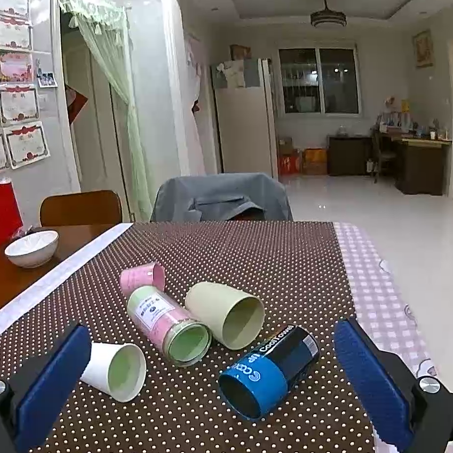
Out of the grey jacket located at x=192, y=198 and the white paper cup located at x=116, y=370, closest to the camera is the white paper cup.
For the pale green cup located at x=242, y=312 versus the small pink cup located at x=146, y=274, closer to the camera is the pale green cup.
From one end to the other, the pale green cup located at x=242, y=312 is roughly 11.3 cm.
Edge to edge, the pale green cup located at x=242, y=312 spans 6.6 cm.
